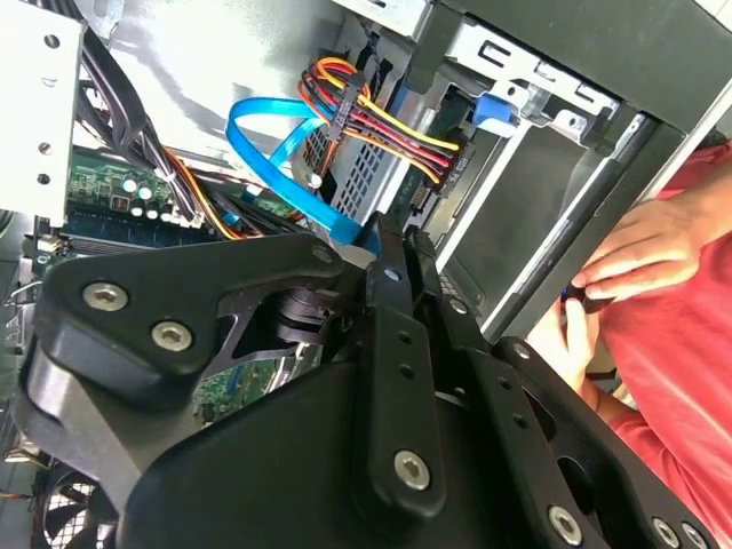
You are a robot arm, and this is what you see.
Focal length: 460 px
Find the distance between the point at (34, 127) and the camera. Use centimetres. 12.7 centimetres
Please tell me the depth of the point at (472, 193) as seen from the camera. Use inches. 8.0 inches
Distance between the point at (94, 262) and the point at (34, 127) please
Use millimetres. 82 millimetres
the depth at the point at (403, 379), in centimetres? 7.9 centimetres
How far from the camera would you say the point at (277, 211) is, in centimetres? 28.5 centimetres
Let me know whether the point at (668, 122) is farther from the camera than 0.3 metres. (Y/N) N
